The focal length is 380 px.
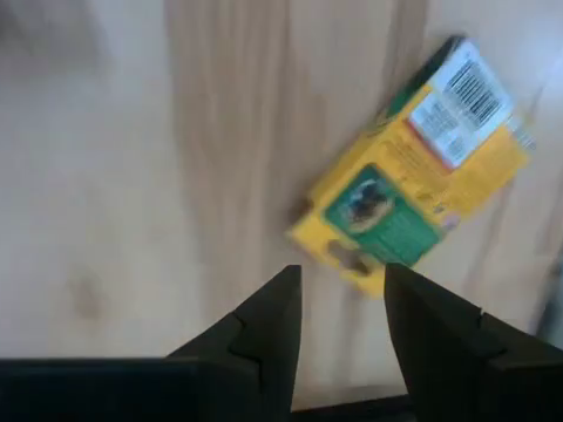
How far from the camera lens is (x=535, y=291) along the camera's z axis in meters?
0.236

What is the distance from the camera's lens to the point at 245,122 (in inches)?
6.43

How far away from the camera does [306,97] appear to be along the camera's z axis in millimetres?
163

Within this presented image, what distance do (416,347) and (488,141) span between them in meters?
0.133

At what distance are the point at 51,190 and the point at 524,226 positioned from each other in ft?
0.798

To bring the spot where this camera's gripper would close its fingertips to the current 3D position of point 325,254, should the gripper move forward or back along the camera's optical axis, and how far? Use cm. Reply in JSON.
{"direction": "forward", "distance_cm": 7.4}

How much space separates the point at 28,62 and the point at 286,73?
3.68 inches

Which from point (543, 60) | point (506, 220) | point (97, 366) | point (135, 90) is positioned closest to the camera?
point (97, 366)

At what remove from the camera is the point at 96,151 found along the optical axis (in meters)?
0.158

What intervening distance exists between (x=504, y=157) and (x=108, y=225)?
7.41 inches

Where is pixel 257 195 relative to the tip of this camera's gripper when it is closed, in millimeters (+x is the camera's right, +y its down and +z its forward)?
(-30, -27, 69)

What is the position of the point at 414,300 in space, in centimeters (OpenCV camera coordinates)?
(2.9, 2.0, 8.1)

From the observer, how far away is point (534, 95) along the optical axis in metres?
0.180

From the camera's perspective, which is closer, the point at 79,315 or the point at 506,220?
the point at 79,315

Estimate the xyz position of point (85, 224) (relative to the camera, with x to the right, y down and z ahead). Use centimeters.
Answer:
(-8.4, 0.6, 16.9)

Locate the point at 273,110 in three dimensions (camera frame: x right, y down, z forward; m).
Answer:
(-0.003, -0.043, 0.163)

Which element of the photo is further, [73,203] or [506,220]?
[506,220]

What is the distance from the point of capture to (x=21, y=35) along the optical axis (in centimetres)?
13.9

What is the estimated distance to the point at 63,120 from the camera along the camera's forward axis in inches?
5.98

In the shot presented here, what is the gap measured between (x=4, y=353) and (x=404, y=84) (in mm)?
223

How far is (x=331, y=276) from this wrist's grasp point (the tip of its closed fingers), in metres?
0.095

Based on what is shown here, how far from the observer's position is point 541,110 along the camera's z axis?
185 millimetres

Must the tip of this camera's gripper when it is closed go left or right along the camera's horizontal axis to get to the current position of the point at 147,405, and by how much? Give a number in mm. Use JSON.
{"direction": "left", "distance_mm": 32}

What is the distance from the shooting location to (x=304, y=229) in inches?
6.88

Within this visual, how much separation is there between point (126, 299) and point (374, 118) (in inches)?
5.70

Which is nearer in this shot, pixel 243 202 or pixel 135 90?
pixel 135 90

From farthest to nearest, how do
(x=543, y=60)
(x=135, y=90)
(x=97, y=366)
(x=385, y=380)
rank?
(x=385, y=380)
(x=543, y=60)
(x=135, y=90)
(x=97, y=366)
